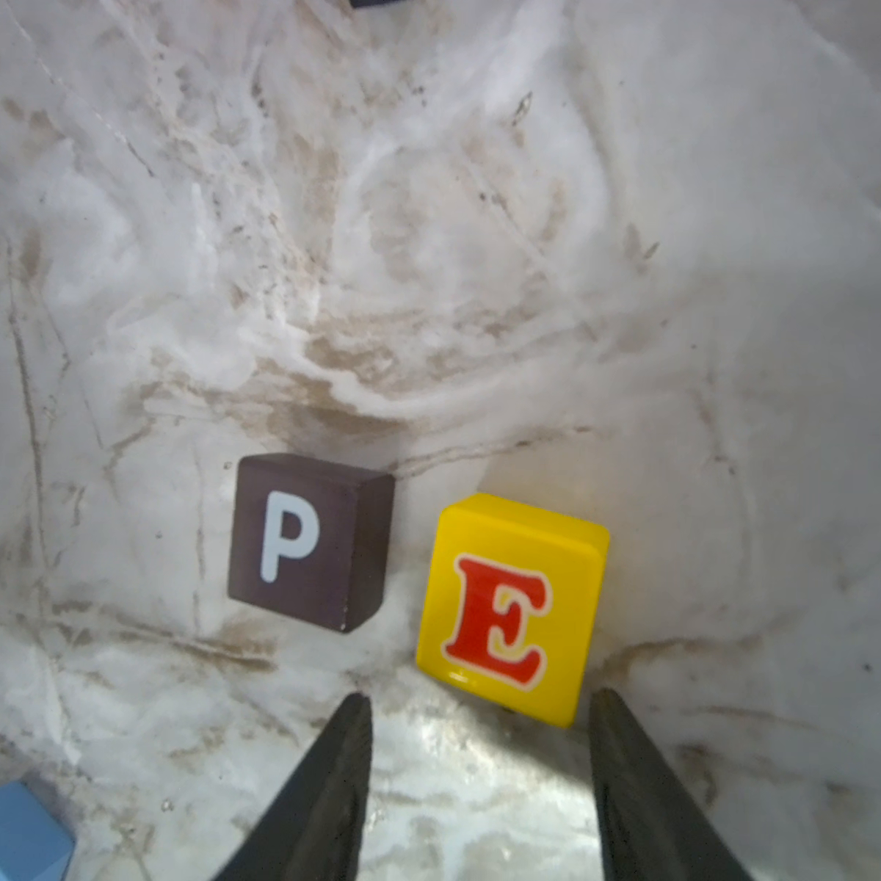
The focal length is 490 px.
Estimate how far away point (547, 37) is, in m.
0.097
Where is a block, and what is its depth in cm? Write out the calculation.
Pixel: (518, 558)
Endpoints: (427, 590), (592, 624)
Size in pixels = √((592 − 427)² + (624 − 590)²) = 168 px
Physical size ≈ 2.8 cm
Distance from the camera = focal length × physical size ÷ size in pixels = 490 × 2.8 ÷ 168 = 8.2 cm
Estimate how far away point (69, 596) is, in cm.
14.2
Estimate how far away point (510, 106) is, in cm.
10.0
